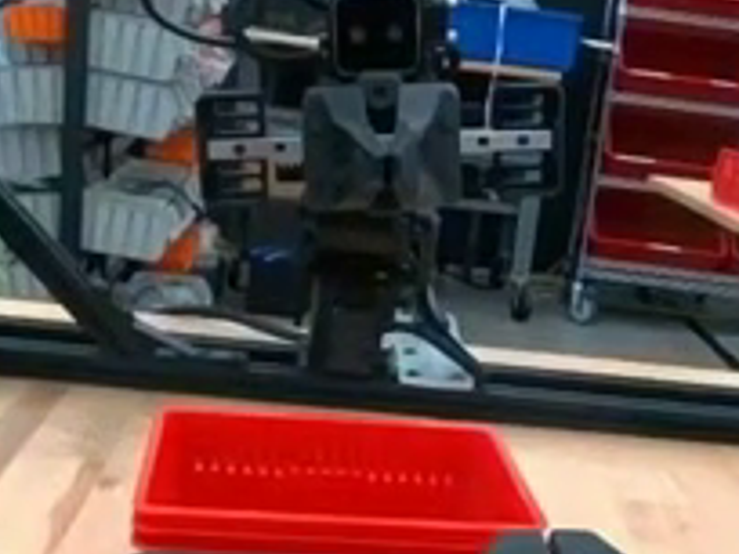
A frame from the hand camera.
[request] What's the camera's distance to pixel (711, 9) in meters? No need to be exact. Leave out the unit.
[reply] 4.38
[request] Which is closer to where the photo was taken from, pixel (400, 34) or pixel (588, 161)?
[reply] pixel (400, 34)
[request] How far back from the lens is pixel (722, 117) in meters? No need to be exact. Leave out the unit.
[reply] 4.46
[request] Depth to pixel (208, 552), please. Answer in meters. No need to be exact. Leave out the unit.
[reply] 0.40
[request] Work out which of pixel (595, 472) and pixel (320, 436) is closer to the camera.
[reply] pixel (320, 436)
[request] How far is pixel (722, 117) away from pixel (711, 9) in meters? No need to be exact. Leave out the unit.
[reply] 0.40
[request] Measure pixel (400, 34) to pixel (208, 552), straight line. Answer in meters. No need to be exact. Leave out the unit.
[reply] 0.31
